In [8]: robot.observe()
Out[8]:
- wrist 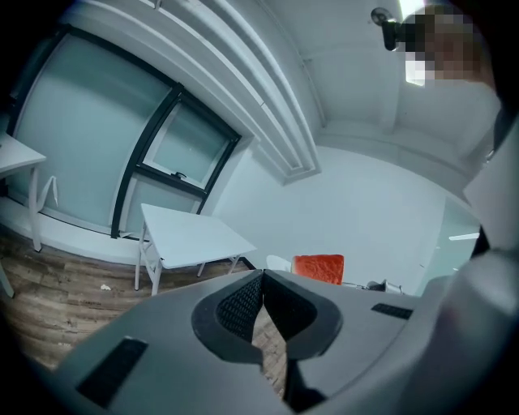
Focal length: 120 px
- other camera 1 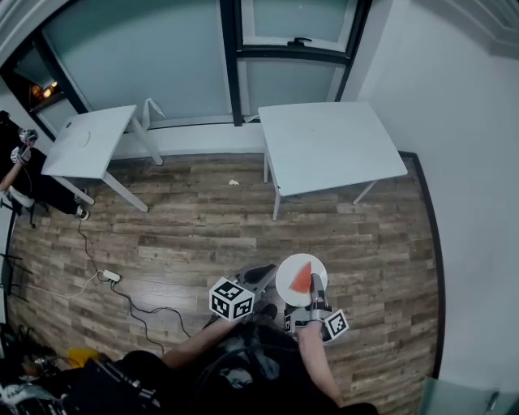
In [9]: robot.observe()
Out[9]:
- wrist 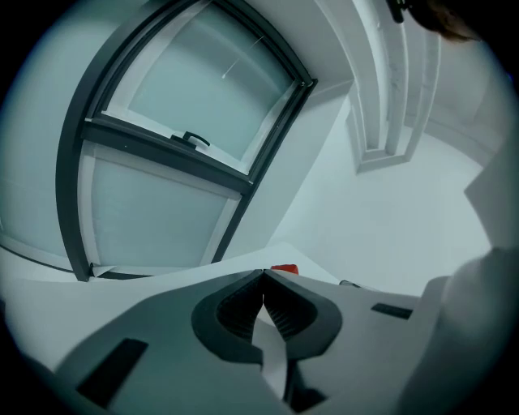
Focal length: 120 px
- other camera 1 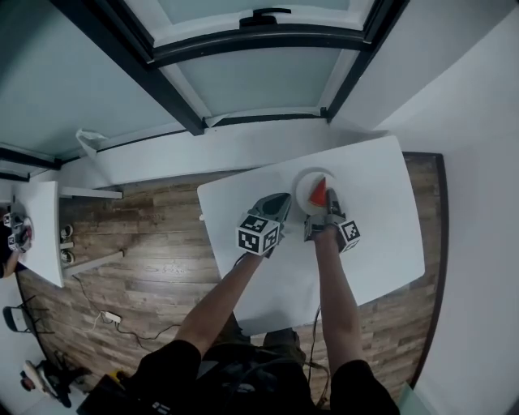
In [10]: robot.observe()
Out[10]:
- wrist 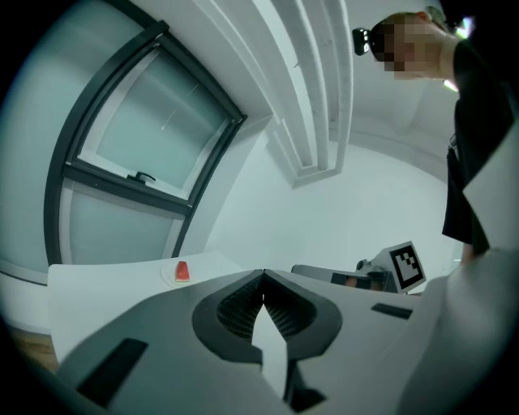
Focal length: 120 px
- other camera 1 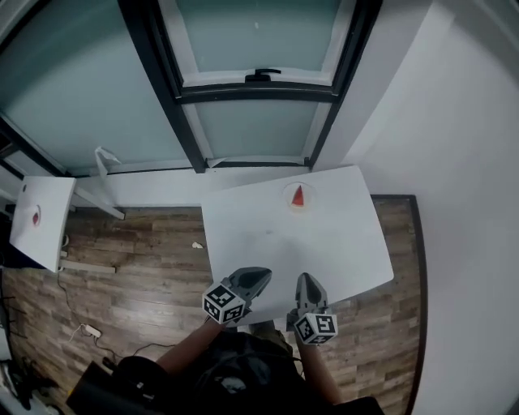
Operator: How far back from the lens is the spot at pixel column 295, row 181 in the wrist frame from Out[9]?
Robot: Around 21.5 inches.
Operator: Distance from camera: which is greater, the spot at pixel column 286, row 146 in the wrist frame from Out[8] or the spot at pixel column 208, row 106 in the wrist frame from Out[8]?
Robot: The spot at pixel column 286, row 146 in the wrist frame from Out[8] lies farther out.
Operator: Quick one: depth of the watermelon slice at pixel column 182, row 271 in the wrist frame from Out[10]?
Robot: The depth is 14.6 inches.
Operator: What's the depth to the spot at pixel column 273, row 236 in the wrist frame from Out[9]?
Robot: The camera is 22.6 inches from the spot at pixel column 273, row 236 in the wrist frame from Out[9].
